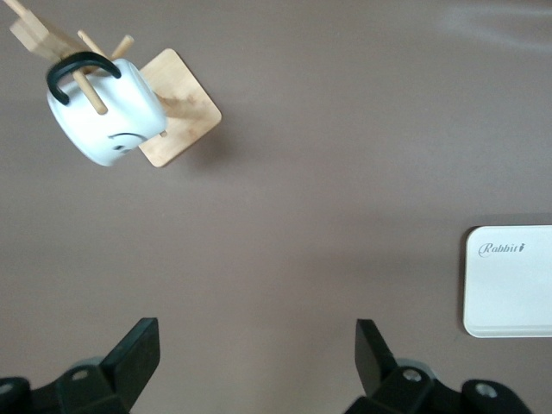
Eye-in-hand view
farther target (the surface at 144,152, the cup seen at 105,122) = The surface at 144,152.
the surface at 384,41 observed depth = 60.9 centimetres.
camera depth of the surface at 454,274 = 64.9 centimetres.
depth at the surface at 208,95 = 62.1 centimetres.
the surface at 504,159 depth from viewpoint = 62.6 centimetres.
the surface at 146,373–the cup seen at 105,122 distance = 27.1 centimetres.
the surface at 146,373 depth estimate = 13.8 centimetres.
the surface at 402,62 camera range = 61.2 centimetres.
